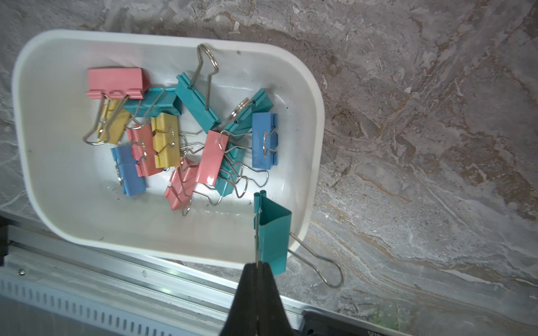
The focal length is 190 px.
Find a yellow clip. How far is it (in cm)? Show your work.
Pixel: (165, 126)
Opposite edges: (153, 141), (179, 138)
Span in pixels = sqrt((179 - 153)**2 + (141 - 138)**2) = 26 px
Physical span ~ 2.6 cm
Distance from the camera = focal length * physical span / span in pixels = 190 * 2.6 / 26 = 19.0 cm
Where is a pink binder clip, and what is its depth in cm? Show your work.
Pixel: (141, 134)
Opposite edges: (132, 153), (153, 147)
Span in pixels = sqrt((153 - 132)**2 + (153 - 147)**2) = 22 px
Physical span ~ 2.4 cm
Distance from the camera = focal length * physical span / span in pixels = 190 * 2.4 / 22 = 20.7 cm
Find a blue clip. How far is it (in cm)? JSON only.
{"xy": [133, 183], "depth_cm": 21.0}
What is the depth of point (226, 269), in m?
0.238
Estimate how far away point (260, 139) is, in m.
0.183
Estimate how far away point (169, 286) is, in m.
0.250
